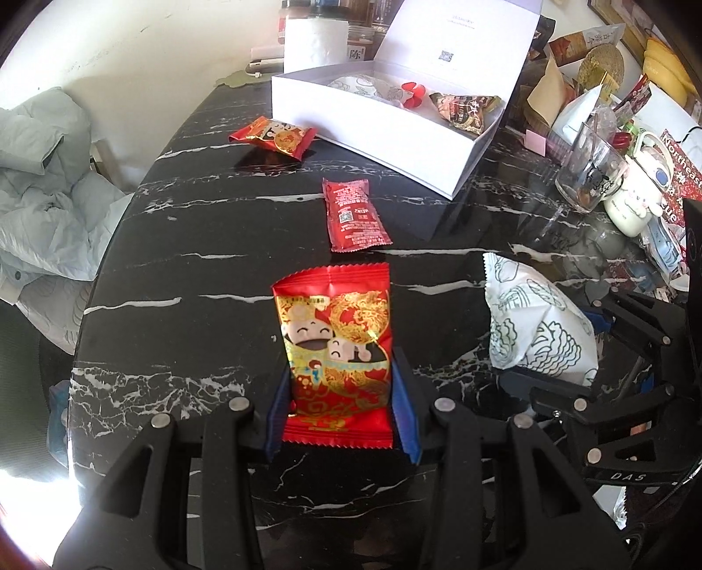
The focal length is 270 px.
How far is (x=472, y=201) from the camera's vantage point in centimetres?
21.9

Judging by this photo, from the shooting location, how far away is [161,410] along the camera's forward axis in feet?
0.341

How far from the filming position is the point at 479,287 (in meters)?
0.165

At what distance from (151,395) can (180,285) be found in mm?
70

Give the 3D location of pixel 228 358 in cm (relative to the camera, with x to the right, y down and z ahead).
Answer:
(-5.8, 3.9, 12.6)

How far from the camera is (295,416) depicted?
0.333 ft

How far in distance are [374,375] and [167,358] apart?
0.360 feet

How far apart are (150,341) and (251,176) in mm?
153

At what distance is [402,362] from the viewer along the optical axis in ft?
0.338

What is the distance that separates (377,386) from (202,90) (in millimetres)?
713

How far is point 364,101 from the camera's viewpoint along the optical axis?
0.641 feet

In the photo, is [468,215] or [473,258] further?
[468,215]

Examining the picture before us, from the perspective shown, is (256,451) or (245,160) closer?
(256,451)

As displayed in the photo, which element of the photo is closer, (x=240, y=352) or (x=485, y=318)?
(x=240, y=352)

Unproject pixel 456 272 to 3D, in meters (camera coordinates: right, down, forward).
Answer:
(0.076, -0.006, 0.170)

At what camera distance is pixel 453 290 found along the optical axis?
161mm

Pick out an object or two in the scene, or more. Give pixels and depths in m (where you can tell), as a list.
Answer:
- open white box (387,128): 0.202 m
- red sauce sachet (352,215): 0.178 m
- paper roll (314,38)
- white mug (636,202)
- dark snack (465,109): 0.276 m
- grey jacket (48,189)

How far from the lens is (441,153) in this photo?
18.9cm
